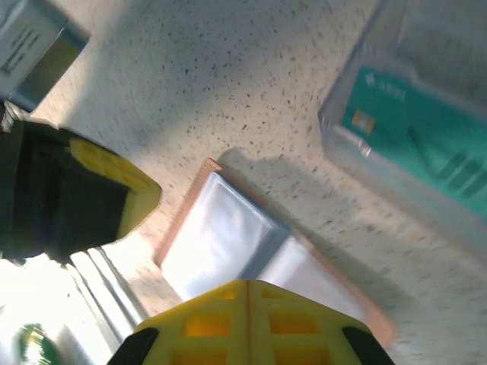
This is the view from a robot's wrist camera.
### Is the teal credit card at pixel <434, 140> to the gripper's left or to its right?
Right for the teal credit card at pixel <434, 140>.

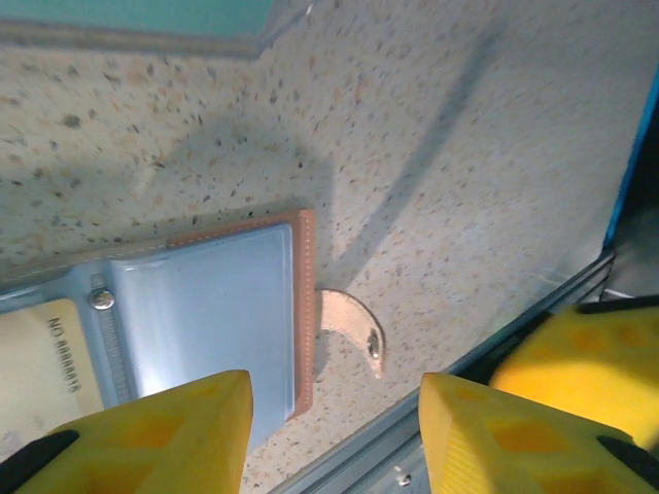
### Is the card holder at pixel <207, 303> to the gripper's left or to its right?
Left for the card holder at pixel <207, 303>.

